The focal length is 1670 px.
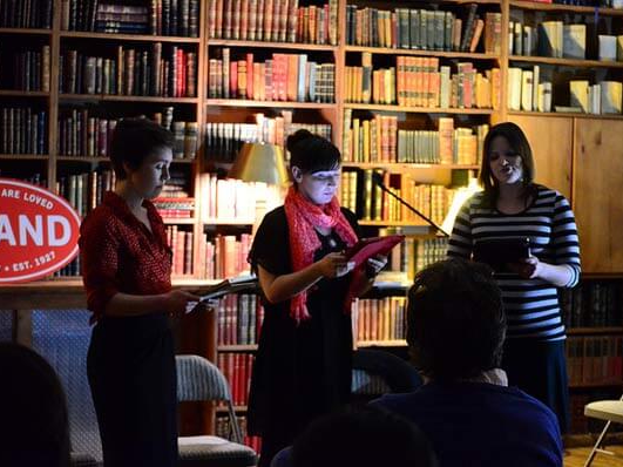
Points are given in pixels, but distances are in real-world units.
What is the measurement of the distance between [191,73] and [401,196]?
1329mm

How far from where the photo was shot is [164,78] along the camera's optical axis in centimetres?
846

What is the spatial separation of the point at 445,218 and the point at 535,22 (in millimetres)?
1378

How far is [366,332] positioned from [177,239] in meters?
1.16

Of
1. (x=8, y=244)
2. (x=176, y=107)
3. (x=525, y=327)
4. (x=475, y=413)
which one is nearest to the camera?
(x=475, y=413)

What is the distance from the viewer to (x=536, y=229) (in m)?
5.14

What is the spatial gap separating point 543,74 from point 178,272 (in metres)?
2.45

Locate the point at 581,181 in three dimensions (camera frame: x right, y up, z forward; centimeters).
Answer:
(147, 28, 906)

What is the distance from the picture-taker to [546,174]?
8.97 m

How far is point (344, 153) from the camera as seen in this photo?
873 cm

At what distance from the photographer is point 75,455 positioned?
5388 millimetres

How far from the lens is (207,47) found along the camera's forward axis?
8.45m

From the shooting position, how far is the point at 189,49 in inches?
341

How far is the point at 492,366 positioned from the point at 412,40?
6.26 m

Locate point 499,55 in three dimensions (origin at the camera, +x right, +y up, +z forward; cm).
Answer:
(101, 96, 897)

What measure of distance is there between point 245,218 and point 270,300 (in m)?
3.68

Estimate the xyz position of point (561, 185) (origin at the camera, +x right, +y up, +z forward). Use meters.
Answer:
(1.35, 0.26, 9.04)

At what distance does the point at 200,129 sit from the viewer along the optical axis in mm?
8446

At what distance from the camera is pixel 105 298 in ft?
13.8

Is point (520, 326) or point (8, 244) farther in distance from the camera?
point (8, 244)

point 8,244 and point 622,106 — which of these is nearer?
point 8,244

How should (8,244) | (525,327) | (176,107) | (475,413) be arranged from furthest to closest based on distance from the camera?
(176,107) → (8,244) → (525,327) → (475,413)
